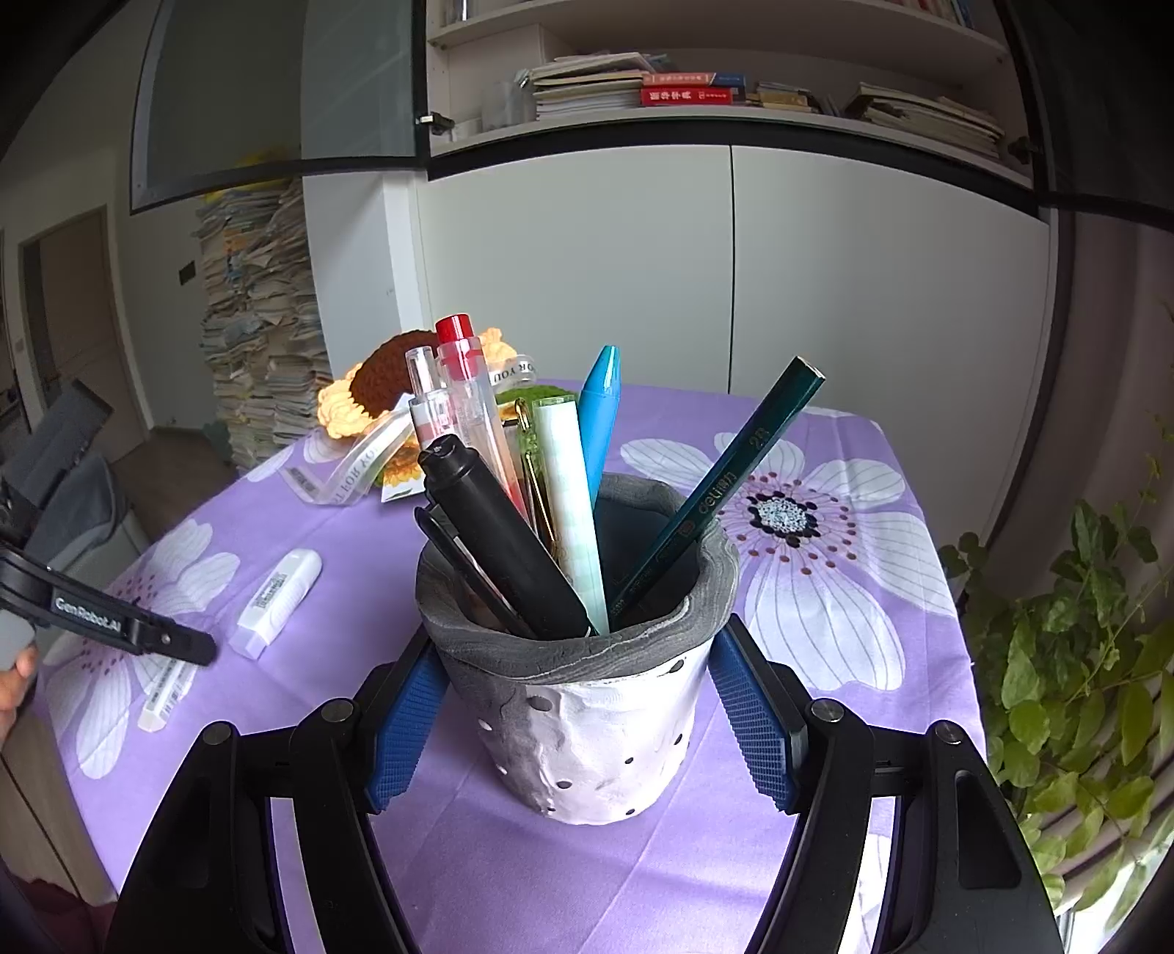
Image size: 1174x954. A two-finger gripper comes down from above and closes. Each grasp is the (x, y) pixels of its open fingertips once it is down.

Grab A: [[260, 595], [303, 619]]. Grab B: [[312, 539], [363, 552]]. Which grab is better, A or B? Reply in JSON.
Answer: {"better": "A", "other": "misses"}

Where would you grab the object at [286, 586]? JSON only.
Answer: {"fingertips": [[253, 591], [310, 632]]}

